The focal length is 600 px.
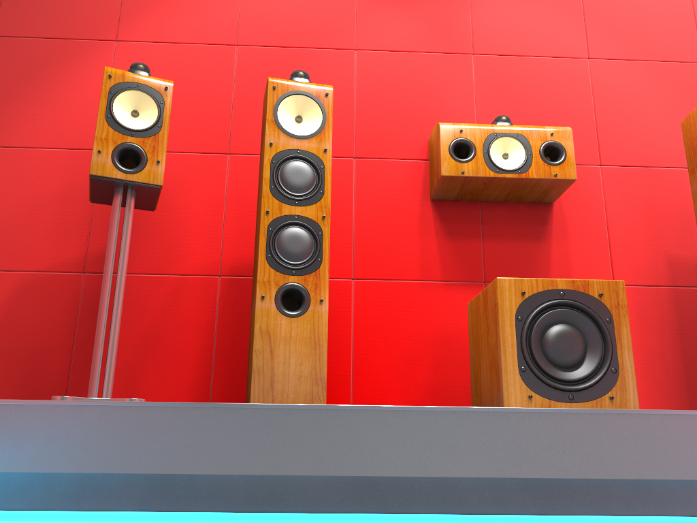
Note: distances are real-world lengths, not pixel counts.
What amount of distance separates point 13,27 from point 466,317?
220 cm

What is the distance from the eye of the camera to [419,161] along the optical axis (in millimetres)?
2420

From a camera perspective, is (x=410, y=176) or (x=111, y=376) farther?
(x=410, y=176)

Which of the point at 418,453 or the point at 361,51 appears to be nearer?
the point at 418,453

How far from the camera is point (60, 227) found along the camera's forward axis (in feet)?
7.49

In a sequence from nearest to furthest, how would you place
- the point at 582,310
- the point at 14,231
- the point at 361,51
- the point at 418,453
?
the point at 418,453 → the point at 582,310 → the point at 14,231 → the point at 361,51

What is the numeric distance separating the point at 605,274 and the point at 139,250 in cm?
178

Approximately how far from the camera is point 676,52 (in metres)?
2.61

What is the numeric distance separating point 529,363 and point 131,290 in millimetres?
1439

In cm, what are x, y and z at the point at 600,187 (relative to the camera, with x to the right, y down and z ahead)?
(101, -30, 242)

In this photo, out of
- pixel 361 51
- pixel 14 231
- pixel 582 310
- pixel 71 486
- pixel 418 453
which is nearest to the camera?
pixel 418 453

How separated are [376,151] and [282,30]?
2.23 ft

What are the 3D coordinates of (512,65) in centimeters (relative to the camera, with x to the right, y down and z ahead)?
(69, -83, 256)

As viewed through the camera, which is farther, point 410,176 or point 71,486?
point 410,176

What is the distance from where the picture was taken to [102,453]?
4.35ft

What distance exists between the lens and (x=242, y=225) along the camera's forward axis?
2.31 metres

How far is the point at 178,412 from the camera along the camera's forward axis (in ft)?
4.45

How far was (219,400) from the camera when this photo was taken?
2132mm

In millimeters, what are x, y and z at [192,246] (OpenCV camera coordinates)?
(-588, -55, 2282)

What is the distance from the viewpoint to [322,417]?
1367 millimetres

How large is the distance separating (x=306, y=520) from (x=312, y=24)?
6.57 ft

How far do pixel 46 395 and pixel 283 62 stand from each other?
1.57 metres

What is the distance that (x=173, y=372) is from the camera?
2152mm
